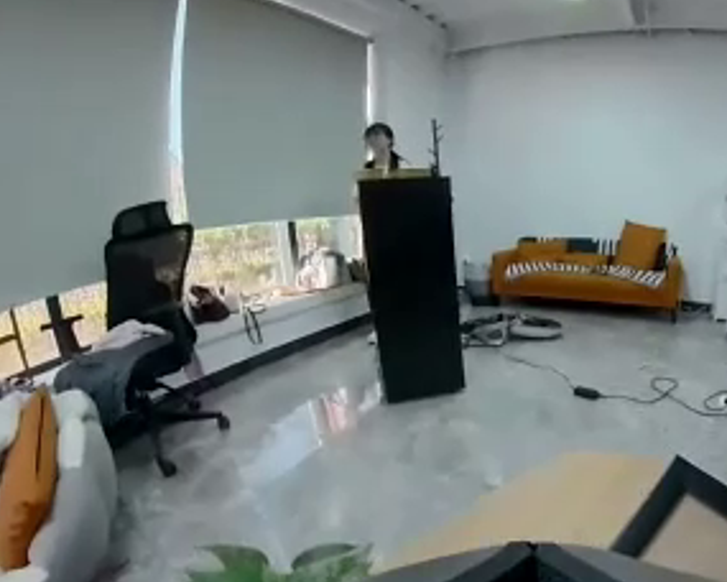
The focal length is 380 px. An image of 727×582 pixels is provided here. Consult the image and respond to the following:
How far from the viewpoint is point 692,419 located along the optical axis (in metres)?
1.146

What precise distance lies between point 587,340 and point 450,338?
3.829 feet

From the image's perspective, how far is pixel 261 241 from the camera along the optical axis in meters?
2.920

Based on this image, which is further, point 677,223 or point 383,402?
point 677,223

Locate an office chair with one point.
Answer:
(154, 294)

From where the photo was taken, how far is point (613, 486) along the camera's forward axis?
45.1 cm

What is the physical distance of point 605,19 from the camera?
2.665m

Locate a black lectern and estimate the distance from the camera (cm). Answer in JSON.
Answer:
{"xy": [414, 287], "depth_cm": 173.4}

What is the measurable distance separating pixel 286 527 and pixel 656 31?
14.128 feet

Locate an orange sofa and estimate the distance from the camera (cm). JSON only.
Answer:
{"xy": [582, 271], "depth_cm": 290.8}

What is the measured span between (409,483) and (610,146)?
3.312 meters

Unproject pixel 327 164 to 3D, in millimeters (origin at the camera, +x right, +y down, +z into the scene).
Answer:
(-305, -989, 3201)

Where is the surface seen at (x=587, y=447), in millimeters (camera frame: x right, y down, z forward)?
(805, 583, 1174)

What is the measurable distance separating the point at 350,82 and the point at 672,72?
2740mm

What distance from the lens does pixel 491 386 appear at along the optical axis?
1846mm

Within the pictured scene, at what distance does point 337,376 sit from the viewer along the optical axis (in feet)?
7.660

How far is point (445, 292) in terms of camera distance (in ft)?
5.720

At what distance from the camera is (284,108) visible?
2.869 meters

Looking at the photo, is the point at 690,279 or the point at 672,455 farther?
the point at 690,279

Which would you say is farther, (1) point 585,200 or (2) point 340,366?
(1) point 585,200
